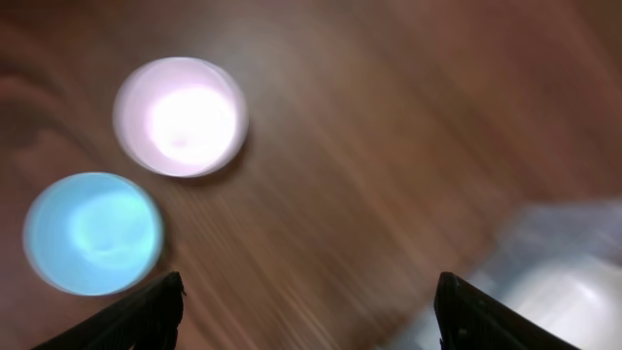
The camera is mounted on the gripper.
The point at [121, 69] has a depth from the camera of 35.3 centimeters.
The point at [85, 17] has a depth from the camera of 35.0 centimeters.
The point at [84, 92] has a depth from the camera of 34.8 centimeters.
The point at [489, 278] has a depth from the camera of 39.7 centimeters.
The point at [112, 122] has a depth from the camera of 35.0 centimeters.
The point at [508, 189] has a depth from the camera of 40.4 centimeters.
